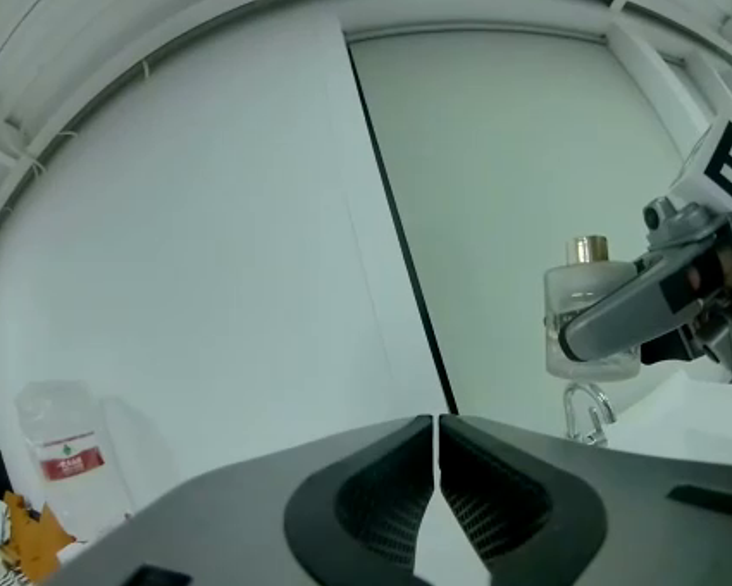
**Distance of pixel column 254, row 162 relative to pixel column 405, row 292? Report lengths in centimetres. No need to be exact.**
About 57 cm, straight-line.

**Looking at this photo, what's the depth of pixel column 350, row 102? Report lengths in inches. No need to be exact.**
It's roughly 27 in from the lens.

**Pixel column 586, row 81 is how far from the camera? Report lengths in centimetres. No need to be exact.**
76 cm.

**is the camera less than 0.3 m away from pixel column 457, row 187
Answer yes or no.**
no

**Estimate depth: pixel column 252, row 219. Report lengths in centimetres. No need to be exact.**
It's roughly 67 cm from the lens.

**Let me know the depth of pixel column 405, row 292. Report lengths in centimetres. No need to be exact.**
I'd say 57 cm.

